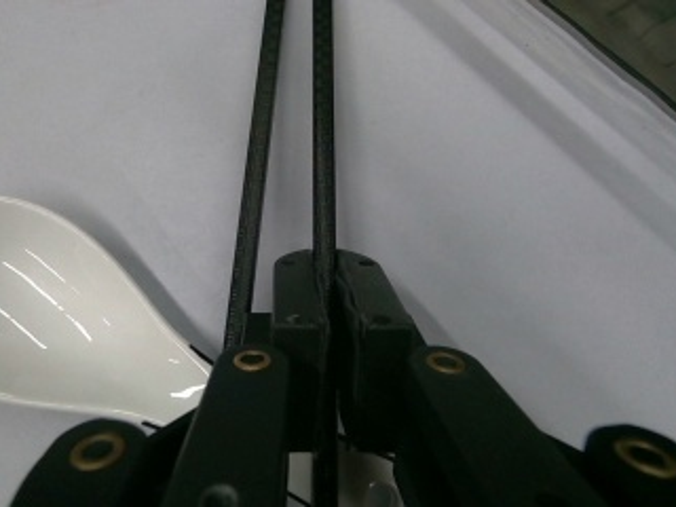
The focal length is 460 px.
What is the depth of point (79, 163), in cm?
12.8
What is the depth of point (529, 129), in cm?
12.5
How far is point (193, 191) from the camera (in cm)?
12.3
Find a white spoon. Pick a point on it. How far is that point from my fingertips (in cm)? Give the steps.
Where the fingertips would meet: at (312, 288), depth ~ 11.2 cm
White spoon: at (13, 311), depth ~ 10.5 cm
Forward = object depth - fingertip depth = 10.5 - 11.2 = -0.7 cm
Right of the fingertips ~ -6.9 cm
Down from the fingertips ~ 0.5 cm
Distance = sqrt(forward**2 + right**2 + down**2) = sqrt((-0.7)**2 + (-6.9)**2 + 0.5**2) = 7.0 cm
